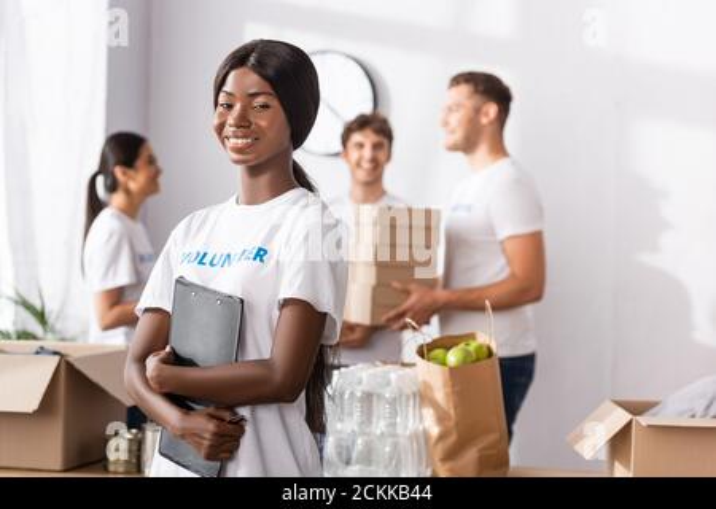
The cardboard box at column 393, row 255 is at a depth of 450 centimetres.
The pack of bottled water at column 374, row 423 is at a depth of 383 centimetres.
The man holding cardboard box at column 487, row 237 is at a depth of 471 centimetres.
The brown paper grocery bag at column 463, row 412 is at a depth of 366 centimetres.
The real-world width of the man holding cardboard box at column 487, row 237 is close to 45 centimetres.
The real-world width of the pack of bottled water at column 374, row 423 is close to 26 centimetres.
